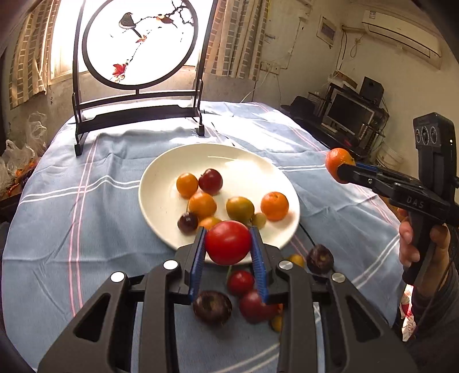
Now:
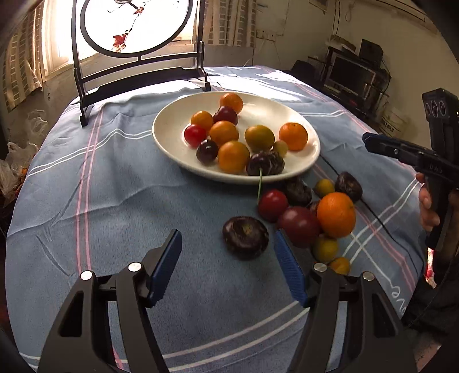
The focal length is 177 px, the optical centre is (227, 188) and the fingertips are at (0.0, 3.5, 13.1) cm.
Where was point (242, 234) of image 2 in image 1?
[208, 308]
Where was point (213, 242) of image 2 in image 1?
[185, 310]
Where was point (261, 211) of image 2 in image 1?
[229, 288]
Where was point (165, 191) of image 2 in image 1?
[147, 259]
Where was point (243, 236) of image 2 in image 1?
[210, 310]
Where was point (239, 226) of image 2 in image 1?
[207, 302]
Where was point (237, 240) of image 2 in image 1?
[204, 313]
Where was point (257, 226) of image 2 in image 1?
[223, 302]
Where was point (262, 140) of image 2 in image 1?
[242, 213]
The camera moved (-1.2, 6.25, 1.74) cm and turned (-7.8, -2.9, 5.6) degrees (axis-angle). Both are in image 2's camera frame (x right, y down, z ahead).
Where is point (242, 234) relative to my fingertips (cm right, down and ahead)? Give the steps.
Same point in image 1: (208, 308)
Lens distortion: too large to triangulate
Depth by eye ≈ 14.6 cm
Right of the camera = (x - centre x) · depth / focal length = (242 - 227) · 14.6 / 177 = 1.2 cm
Down from the camera = (y - centre y) · depth / focal length = (234 - 188) · 14.6 / 177 = 3.8 cm
Offset = (right, down, depth) - fingertips = (1.2, 3.8, 14.6) - (0.0, 3.5, 13.1) = (1.2, 0.3, 1.5) cm
Between the fingers? maybe
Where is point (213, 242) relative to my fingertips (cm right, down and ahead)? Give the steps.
Same point in image 1: (185, 310)
Lens distortion: too large to triangulate
Depth by eye ≈ 15.8 cm
Right of the camera ≈ -1.3 cm
Down from the camera ≈ 5.0 cm
Offset = (right, down, depth) - fingertips = (-1.3, 5.0, 15.8) - (0.0, 3.5, 13.1) = (-1.3, 1.5, 2.7) cm
Between the fingers? no
